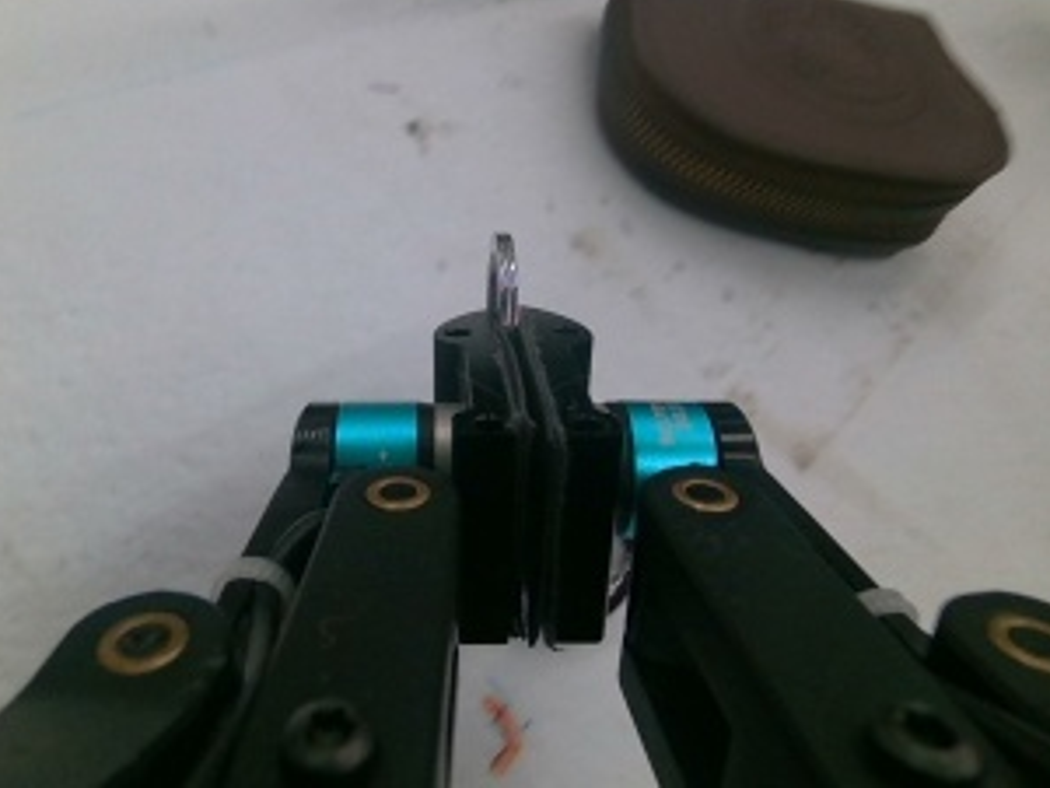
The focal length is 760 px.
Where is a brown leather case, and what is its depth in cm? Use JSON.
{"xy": [799, 117], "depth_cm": 18.8}
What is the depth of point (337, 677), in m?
0.052
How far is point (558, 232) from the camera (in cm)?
18.6
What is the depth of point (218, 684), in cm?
5.5
